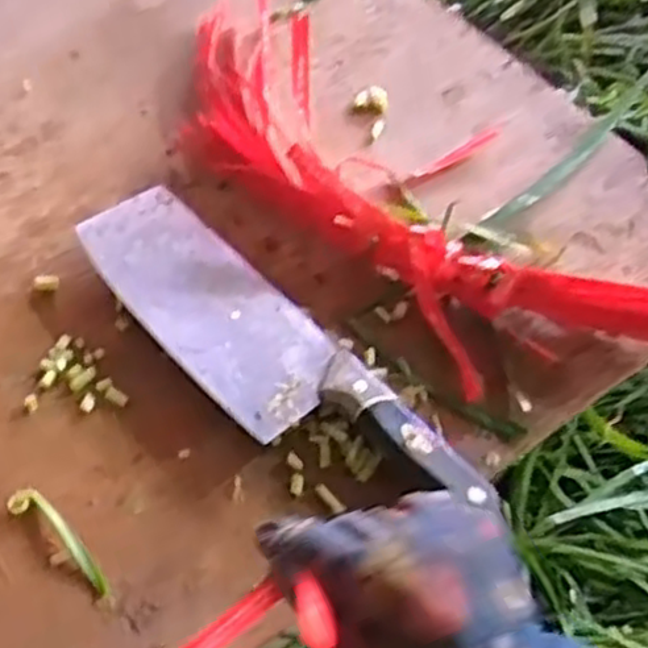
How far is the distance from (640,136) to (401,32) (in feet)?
1.194

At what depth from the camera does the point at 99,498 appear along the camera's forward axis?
446 millimetres

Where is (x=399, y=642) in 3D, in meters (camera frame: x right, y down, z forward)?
(0.028, 0.119, 0.321)

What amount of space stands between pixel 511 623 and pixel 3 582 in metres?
0.246

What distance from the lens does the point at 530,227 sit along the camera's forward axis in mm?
586

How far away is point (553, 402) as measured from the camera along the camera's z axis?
1.711 feet

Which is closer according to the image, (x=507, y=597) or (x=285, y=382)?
(x=507, y=597)

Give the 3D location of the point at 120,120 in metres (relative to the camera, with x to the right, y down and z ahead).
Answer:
(-0.139, -0.134, 0.604)

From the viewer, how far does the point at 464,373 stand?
518 millimetres

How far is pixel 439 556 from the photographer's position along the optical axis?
32.7 centimetres

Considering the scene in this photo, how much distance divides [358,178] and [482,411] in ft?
0.580

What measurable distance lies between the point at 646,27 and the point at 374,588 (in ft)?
2.755

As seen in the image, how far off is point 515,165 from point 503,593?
0.338 meters

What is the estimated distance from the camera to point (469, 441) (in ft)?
1.624

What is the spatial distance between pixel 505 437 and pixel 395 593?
0.204 metres

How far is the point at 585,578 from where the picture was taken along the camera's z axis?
2.362ft

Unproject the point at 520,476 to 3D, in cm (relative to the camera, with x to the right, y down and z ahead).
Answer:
(15.9, 12.9, 74.8)

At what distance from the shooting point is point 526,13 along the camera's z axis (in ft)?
3.392

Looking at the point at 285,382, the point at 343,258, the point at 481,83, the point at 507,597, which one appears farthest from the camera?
the point at 481,83

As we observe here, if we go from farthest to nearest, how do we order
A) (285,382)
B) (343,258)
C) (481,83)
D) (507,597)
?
(481,83) > (343,258) > (285,382) > (507,597)

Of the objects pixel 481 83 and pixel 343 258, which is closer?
pixel 343 258

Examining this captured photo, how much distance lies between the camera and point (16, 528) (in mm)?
431

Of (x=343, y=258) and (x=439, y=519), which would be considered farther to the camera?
(x=343, y=258)
